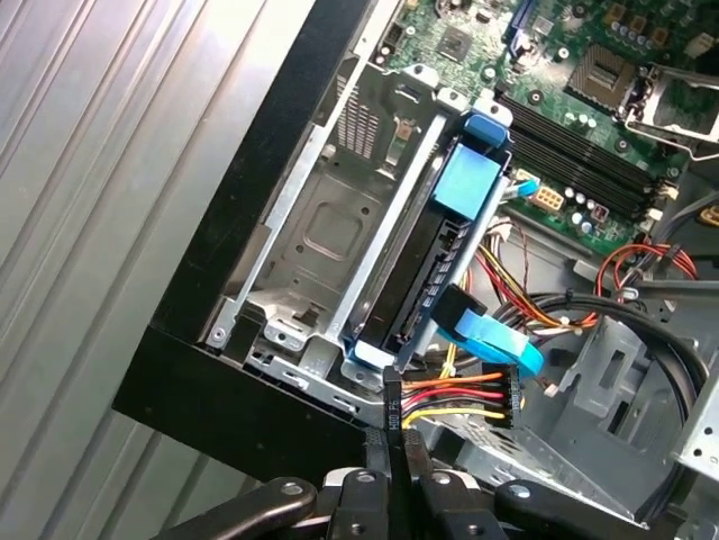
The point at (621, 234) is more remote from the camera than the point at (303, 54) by 16.5 cm.
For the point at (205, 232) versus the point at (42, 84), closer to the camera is the point at (205, 232).
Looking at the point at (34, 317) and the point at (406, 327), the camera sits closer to the point at (406, 327).
